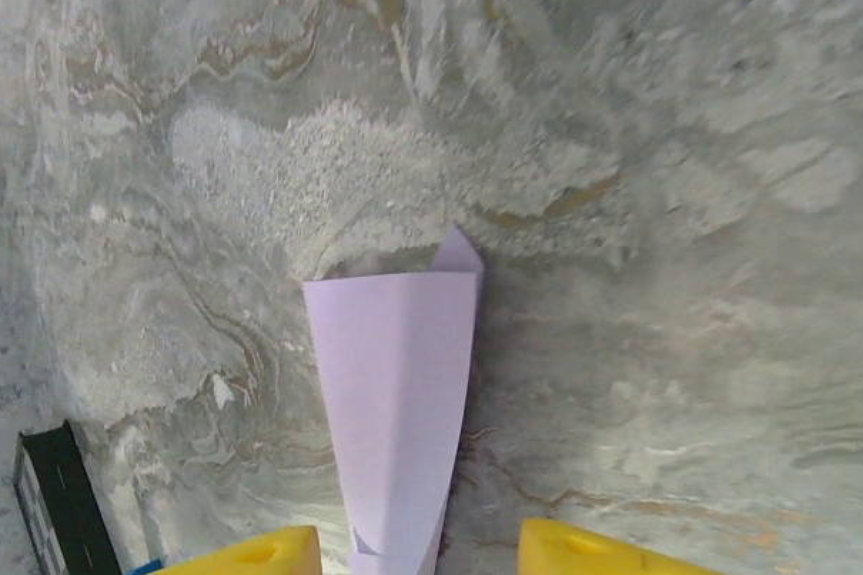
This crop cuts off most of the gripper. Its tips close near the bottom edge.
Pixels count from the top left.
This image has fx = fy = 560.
[request] How far is the paper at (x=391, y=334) in front of your fingers, counting only the gripper's forward direction in centimetres? A rough figure will do.
[reply] The paper: 9cm.
